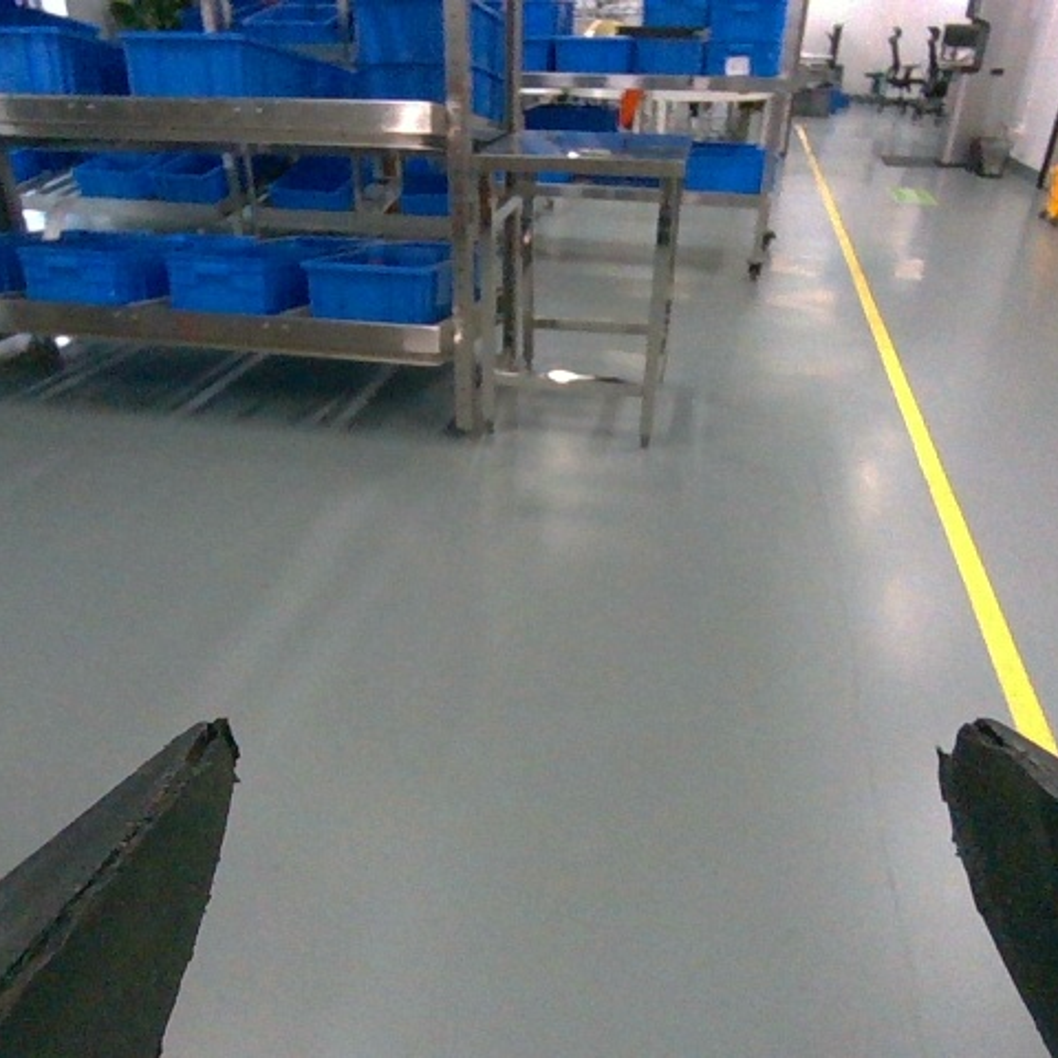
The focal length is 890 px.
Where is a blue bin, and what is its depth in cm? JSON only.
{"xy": [389, 281], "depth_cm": 235.0}
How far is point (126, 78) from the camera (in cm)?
243.0
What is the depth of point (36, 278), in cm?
255.4
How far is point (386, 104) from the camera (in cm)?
208.6
